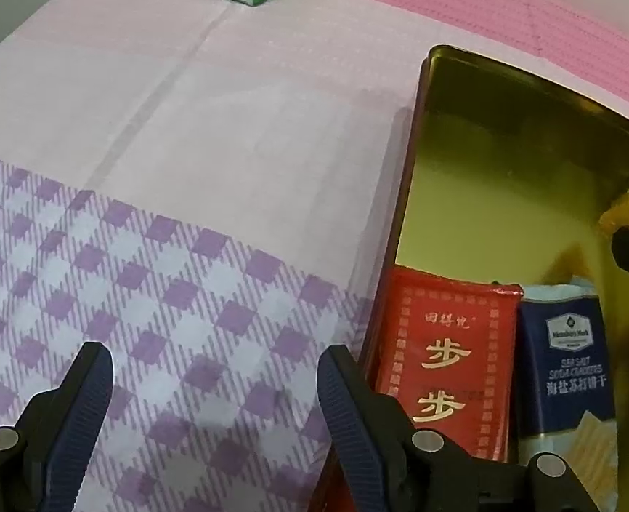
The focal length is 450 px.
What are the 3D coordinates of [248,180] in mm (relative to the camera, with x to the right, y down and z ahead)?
(-32, -38, 218)

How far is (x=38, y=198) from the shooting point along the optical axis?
0.663ft

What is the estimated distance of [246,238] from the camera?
7.93 inches

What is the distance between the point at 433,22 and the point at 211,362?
0.298 metres

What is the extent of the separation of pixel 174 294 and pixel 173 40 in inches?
7.54

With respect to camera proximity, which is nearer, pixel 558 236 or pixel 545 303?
pixel 545 303

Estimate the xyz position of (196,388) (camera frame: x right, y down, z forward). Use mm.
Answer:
(-45, 52, 166)

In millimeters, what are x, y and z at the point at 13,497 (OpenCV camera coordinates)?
(-48, 43, 55)

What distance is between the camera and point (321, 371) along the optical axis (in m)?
0.115

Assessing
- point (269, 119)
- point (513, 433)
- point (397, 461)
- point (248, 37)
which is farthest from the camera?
point (248, 37)

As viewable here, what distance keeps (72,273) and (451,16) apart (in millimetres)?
338

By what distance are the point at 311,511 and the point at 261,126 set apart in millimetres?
192

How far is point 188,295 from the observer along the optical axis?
0.605 feet

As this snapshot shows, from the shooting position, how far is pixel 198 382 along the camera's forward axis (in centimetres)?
16.7

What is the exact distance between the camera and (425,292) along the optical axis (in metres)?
0.168

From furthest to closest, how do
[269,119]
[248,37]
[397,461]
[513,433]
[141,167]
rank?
[248,37]
[269,119]
[141,167]
[513,433]
[397,461]

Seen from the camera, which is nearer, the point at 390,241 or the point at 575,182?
the point at 390,241

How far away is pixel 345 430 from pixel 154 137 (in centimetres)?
19.3

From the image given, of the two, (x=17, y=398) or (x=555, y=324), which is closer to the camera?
(x=17, y=398)

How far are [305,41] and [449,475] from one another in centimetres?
27.9

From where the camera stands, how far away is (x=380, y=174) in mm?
229

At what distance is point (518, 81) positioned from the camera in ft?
0.711

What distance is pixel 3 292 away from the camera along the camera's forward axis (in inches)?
6.93
